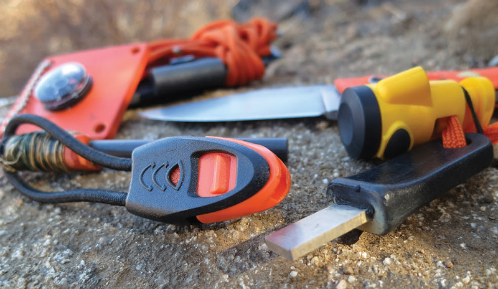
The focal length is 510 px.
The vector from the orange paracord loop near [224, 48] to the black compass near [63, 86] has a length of 9 centimeters.
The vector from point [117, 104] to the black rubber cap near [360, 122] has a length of 12 centimeters.
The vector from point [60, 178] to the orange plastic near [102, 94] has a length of 5 centimeters.
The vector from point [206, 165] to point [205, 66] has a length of 12 centimeters.
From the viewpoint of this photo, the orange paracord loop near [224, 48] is 27 centimeters away.
